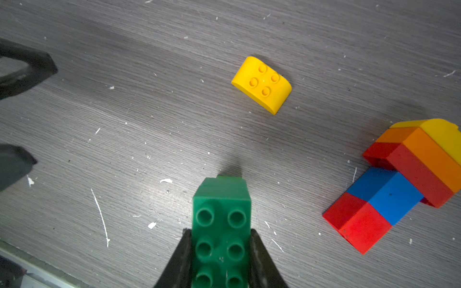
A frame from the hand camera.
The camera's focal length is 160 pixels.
The long green lego brick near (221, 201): how far above or below the gripper axis, as the wrist camera sees it? A rough figure will do.
up 27 millimetres

